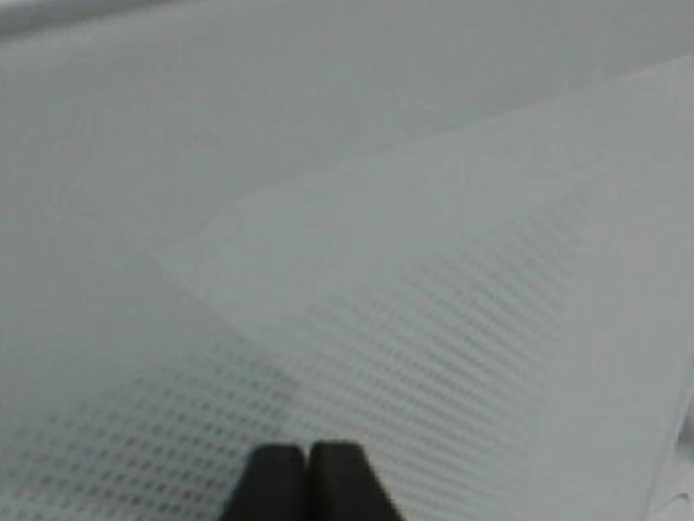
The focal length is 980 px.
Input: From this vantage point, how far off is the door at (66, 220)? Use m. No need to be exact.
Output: 0.09 m
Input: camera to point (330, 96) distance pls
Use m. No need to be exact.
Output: 0.11 m
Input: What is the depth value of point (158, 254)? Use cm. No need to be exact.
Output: 10 cm
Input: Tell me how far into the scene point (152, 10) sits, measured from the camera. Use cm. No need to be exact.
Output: 9 cm
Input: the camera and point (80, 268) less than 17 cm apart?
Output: Yep
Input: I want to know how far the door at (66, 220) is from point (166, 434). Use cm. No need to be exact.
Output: 3 cm
